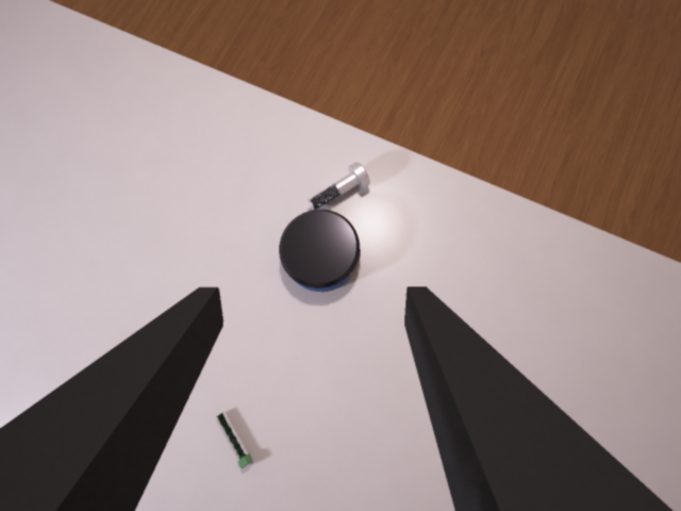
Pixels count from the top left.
Does the point at (254, 80) appear closer to the camera than the can seen at (320, 250) in this picture?
No
how far away is the bolt seen at (342, 185) from the camera in this shot
Say it as you would aloud.
Forty-two centimetres
Let me know whether the point at (528, 240) is farther from the camera than 30 centimetres.
Yes
The point at (139, 83) is it farther from camera than the point at (78, 351)?
Yes
